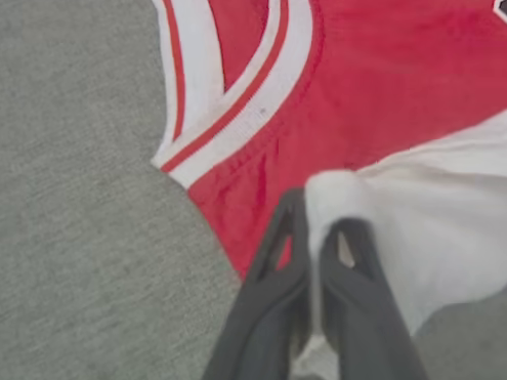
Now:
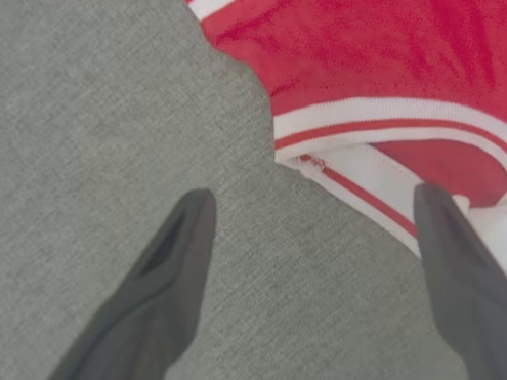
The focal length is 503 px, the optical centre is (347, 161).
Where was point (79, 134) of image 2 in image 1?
out of view
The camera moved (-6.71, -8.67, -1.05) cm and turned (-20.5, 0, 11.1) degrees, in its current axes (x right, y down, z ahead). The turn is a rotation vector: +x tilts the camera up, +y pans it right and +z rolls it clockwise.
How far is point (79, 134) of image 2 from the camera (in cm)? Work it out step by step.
Same point in image 1: out of view, so can't triangulate
Depth ≈ 20.2 cm
